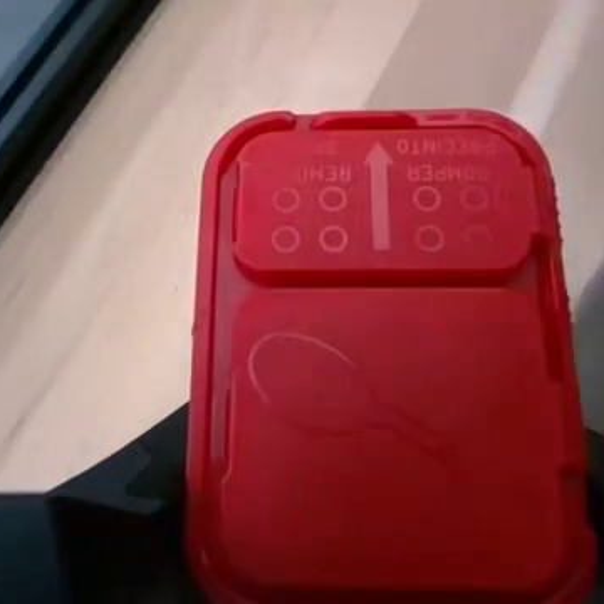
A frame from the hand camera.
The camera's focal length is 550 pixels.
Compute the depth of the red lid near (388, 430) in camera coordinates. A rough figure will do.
Somewhere near 0.06 meters.
